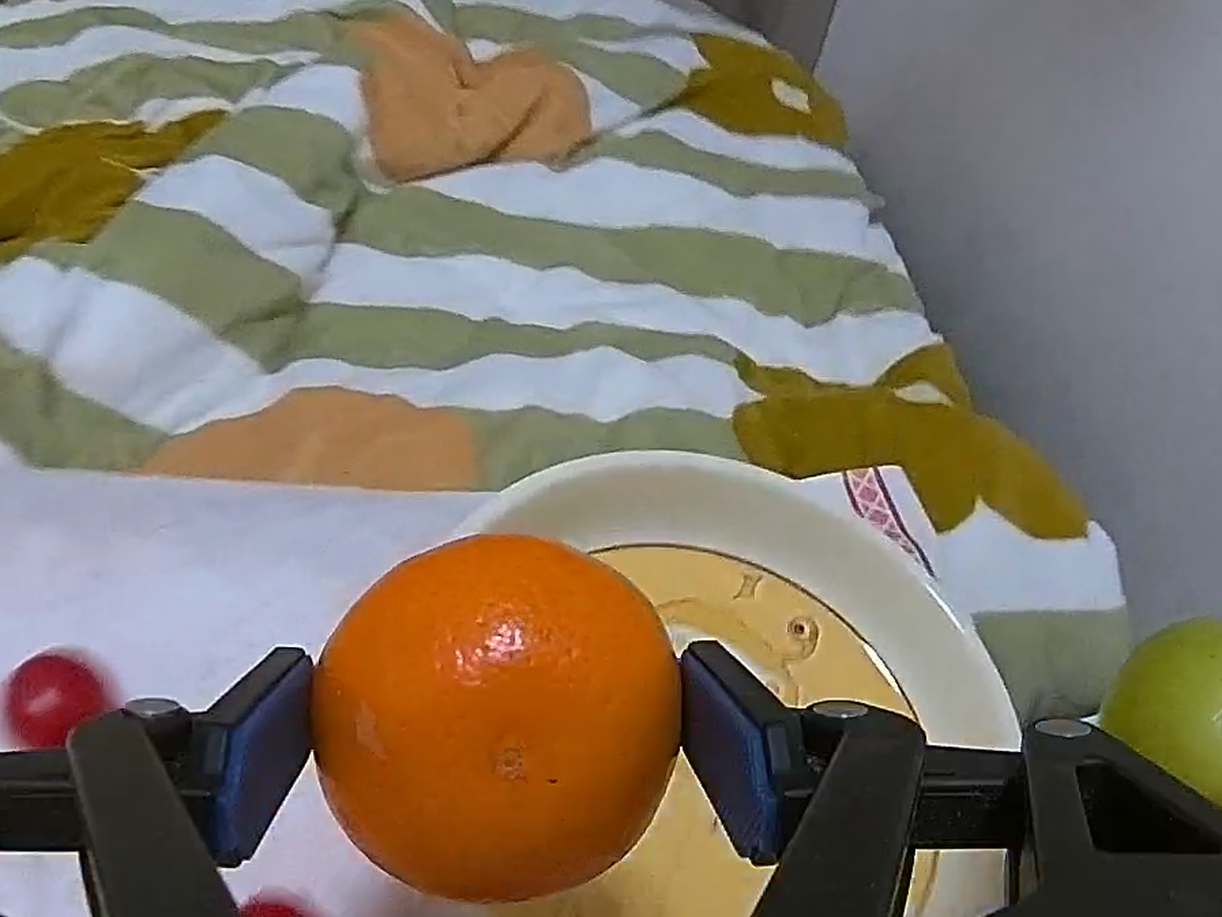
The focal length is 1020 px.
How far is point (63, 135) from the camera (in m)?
0.69
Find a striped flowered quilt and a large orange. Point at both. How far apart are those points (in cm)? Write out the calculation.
Striped flowered quilt: at (21, 149), depth: about 66.3 cm
Large orange: at (497, 695), depth: about 12.6 cm
Difference across the image: about 42.5 cm
Depth difference = 66.3 - 12.6 = 53.7 cm
Distance = sqrt(difference across the image^2 + depth difference^2) = sqrt(42.5^2 + 53.7^2) = 68.5 cm
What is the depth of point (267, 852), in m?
0.25
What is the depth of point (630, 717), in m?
0.13
